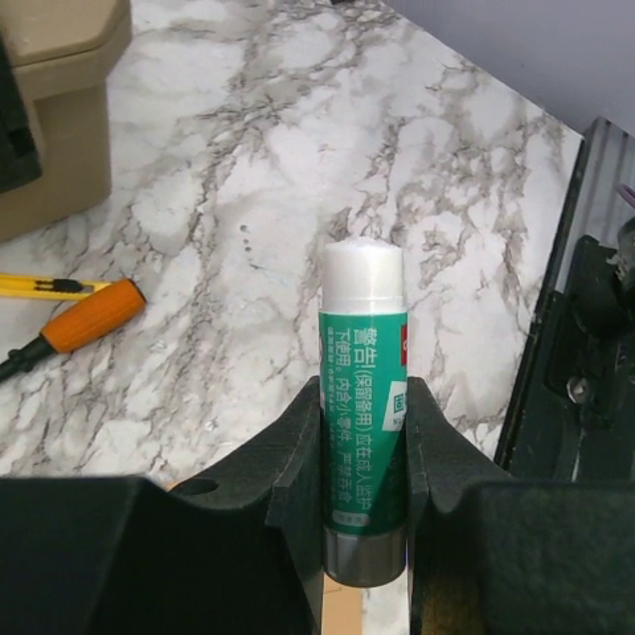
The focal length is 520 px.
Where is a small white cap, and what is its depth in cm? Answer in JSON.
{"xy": [364, 267], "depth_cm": 10.5}
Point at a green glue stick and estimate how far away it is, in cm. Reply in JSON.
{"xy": [364, 310], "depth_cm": 10.5}
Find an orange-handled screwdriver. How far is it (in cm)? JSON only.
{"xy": [107, 310], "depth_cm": 34.3}
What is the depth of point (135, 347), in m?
0.364
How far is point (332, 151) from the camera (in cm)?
49.9
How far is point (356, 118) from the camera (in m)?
0.528
